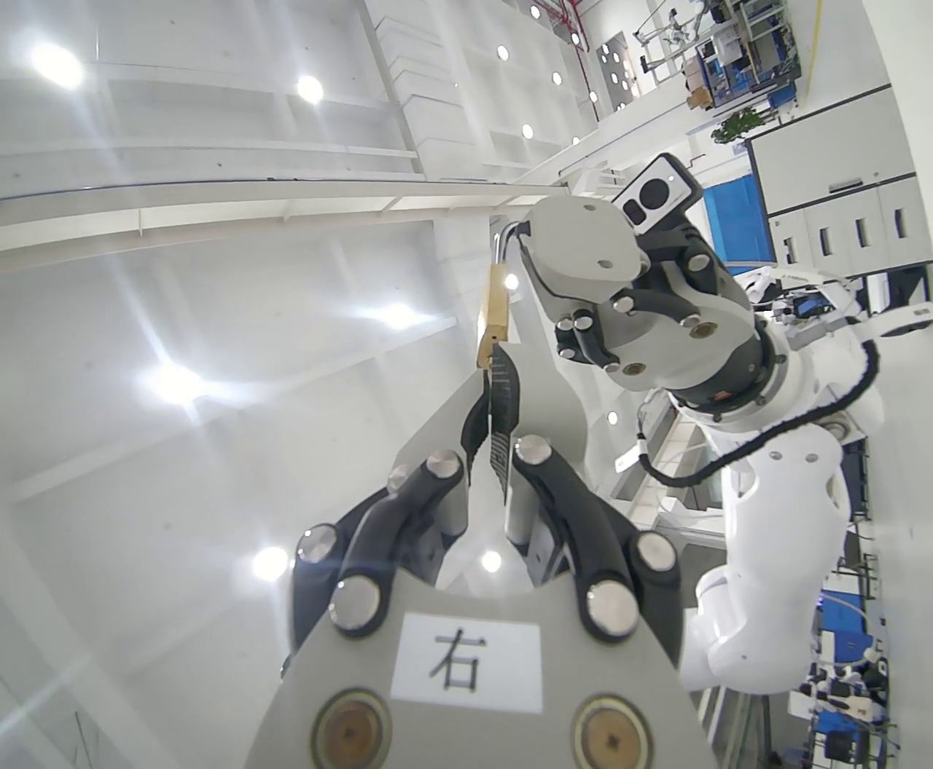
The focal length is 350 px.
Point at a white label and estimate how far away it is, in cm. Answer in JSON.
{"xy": [452, 660], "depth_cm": 5.3}
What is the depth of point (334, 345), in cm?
283.4
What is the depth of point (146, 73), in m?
2.084
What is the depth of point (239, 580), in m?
2.193
